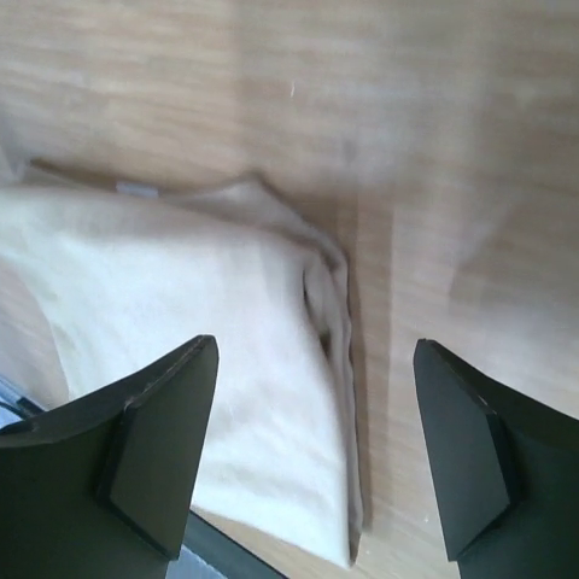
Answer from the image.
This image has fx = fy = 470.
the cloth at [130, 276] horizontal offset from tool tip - Left: 8.5 centimeters.
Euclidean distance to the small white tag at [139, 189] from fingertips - 12.9 centimeters.
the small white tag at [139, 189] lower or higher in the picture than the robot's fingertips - Higher.
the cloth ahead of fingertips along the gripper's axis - 6.1 centimeters.
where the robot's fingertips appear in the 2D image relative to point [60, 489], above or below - Above.
